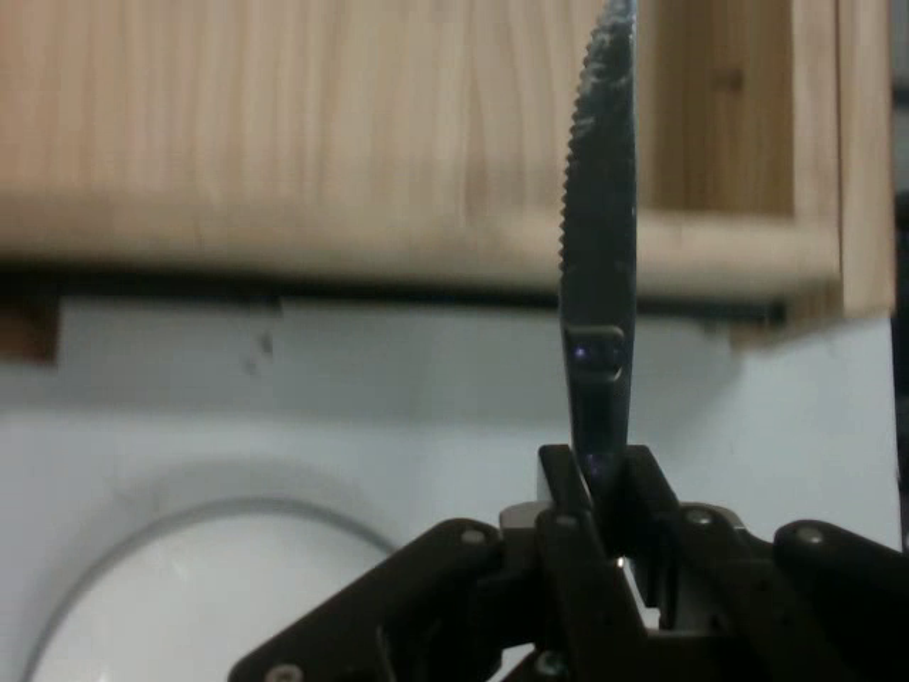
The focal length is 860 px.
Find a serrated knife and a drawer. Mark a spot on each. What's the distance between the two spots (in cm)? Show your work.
Serrated knife: at (601, 256), depth ≈ 16.6 cm
Drawer: at (428, 242), depth ≈ 27.2 cm
Gap across the image ≈ 4.0 cm
Depth gap = 27.2 - 16.6 = 10.6 cm
Straight-line distance = sqrt(gap across the image^2 + depth gap^2) = sqrt(4.0^2 + 10.6^2) = 11.3 cm
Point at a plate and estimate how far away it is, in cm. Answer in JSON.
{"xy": [183, 583], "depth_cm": 34.5}
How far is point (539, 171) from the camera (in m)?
0.371
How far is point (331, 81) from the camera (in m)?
0.375
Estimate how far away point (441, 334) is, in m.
0.365
